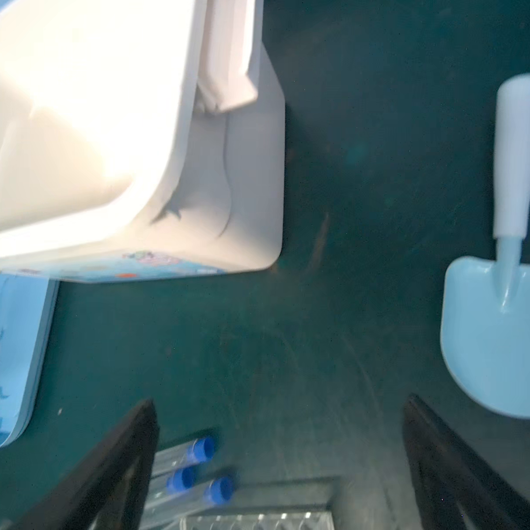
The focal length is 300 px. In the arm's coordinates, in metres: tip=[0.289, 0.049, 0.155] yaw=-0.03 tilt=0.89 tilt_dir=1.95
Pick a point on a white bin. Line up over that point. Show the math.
White bin: at (74, 173)
Spot straight below the gripper: (357, 376)
Offset right in the image ≈ -0.329 m
Offset up in the image ≈ 0.219 m
Image right, in the arm's axes = (cos(yaw), sin(yaw)) = (cos(-0.03), sin(-0.03)) = (1.000, -0.030)
Image up, in the arm's axes = (-sin(yaw), cos(yaw)) = (0.030, 1.000)
Move = offset right × image right + offset up × image up = -0.329 × (1.000, -0.030) + 0.219 × (0.030, 1.000) = (-0.322, 0.229) m
Goal = tip + move = (0.289, 0.049) + (-0.322, 0.229) = (-0.033, 0.278) m
Length of the move = √((-0.322)² + 0.229²) = 0.395 m
Already lined up (within 0.02 m)? 0.395 ≥ 0.02, so no
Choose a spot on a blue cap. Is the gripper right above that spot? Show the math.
Blue cap: at (218, 494)
Spot straight below the gripper: (357, 376)
Offset right in the image ≈ -0.112 m
Offset up in the image ≈ -0.081 m
Image right, in the arm's axes = (cos(yaw), sin(yaw)) = (cos(-0.03), sin(-0.03)) = (1.000, -0.030)
Image up, in the arm's axes = (-sin(yaw), cos(yaw)) = (0.030, 1.000)
Move = offset right × image right + offset up × image up = -0.112 × (1.000, -0.030) + (-0.081) × (0.030, 1.000) = (-0.114, -0.078) m
Goal = tip + move = (0.289, 0.049) + (-0.114, -0.078) = (0.175, -0.029) m
Length of the move = √((-0.114)² + (-0.078)²) = 0.138 m
Lined up (within 0.02 m)? 0.138 ≥ 0.02, so no
